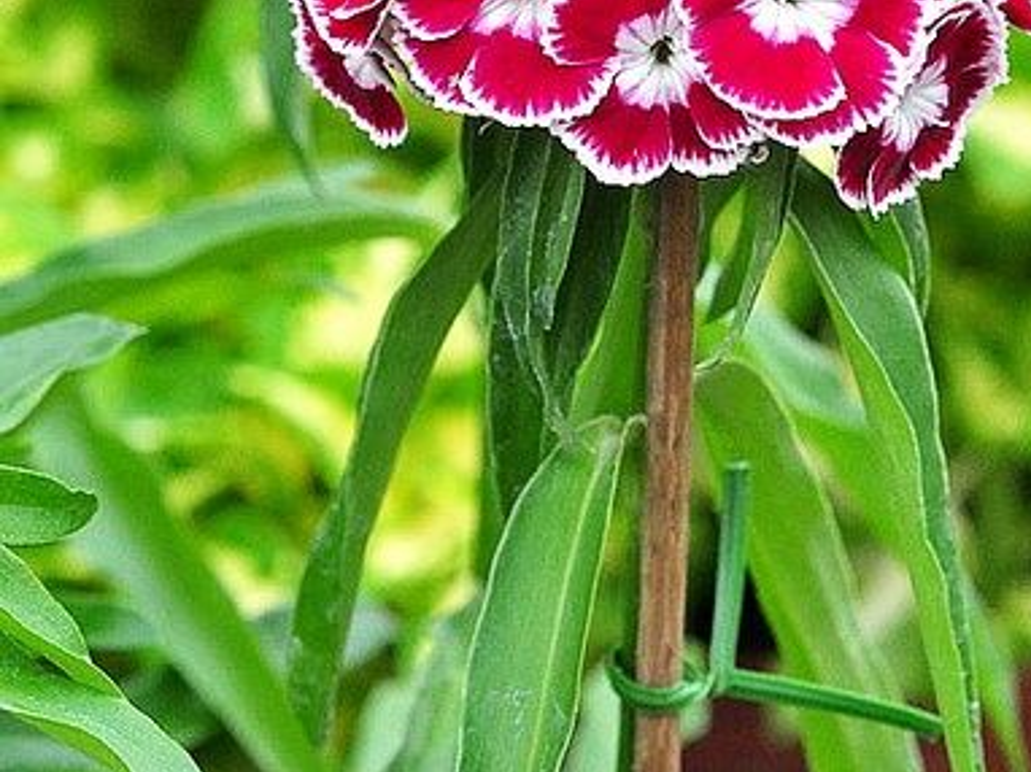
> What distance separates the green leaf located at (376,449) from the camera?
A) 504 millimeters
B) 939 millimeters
A
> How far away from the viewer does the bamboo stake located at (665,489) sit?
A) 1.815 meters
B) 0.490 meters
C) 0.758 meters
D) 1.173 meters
B
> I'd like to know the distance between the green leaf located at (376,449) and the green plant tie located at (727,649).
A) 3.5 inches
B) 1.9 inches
B
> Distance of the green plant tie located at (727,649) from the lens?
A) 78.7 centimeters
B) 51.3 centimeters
B
